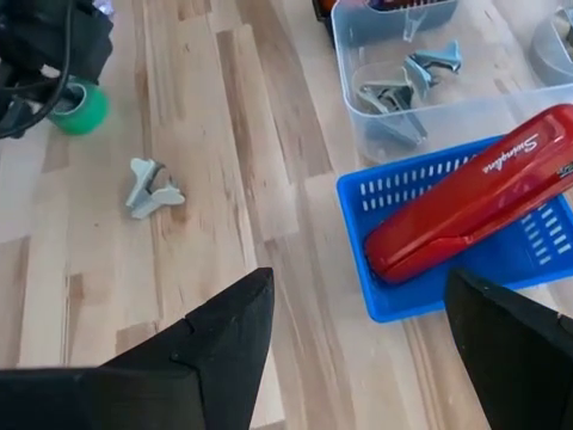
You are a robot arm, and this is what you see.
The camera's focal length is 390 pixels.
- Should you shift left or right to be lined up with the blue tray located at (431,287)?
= right
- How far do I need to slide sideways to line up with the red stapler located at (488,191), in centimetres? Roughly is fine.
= right 8
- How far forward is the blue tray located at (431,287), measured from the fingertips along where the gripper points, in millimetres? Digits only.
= 171
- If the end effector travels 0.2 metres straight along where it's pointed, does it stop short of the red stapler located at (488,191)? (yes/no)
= no
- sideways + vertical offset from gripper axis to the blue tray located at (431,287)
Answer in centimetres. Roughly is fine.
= right 7; down 11
